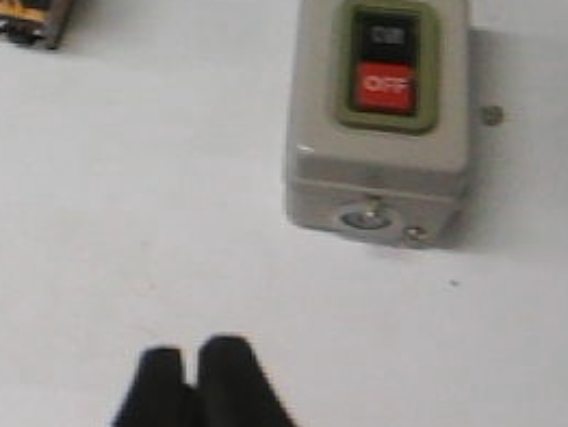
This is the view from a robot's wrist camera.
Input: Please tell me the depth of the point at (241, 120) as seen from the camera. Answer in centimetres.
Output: roughly 40 cm
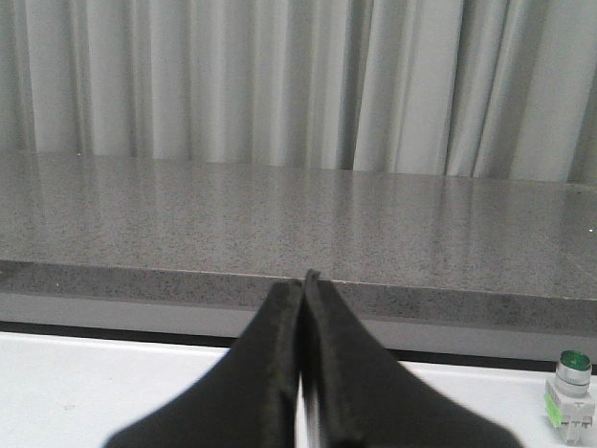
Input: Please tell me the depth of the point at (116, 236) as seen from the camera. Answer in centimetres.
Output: roughly 64 cm
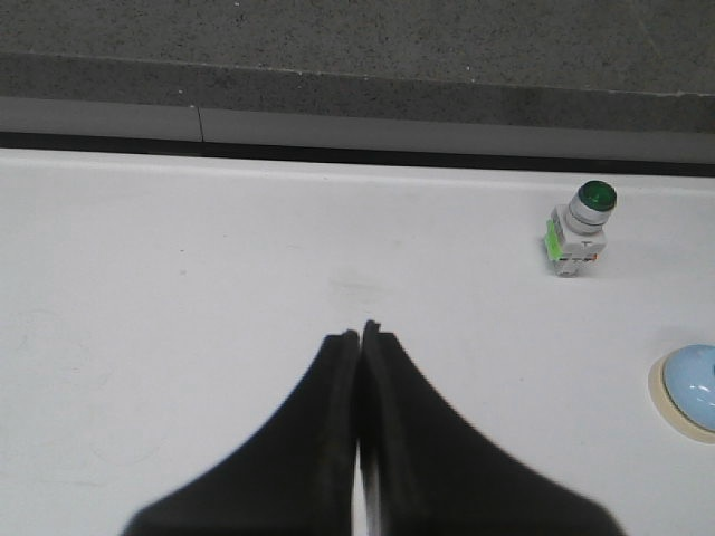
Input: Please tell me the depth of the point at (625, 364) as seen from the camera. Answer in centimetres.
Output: roughly 39 cm
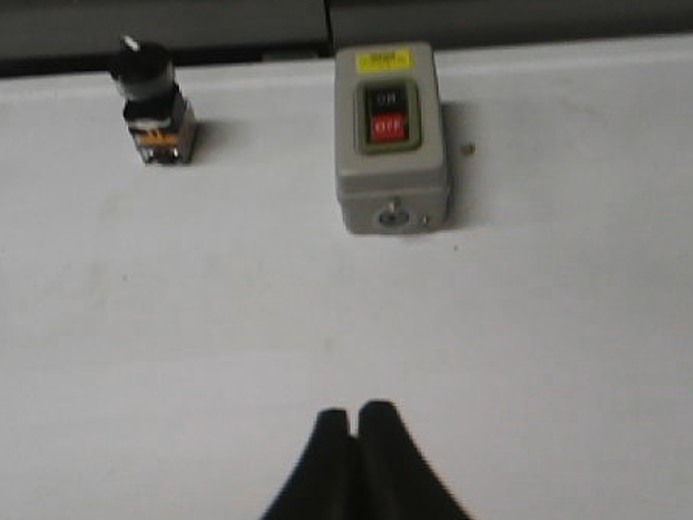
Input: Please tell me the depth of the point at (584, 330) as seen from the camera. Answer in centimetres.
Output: roughly 37 cm
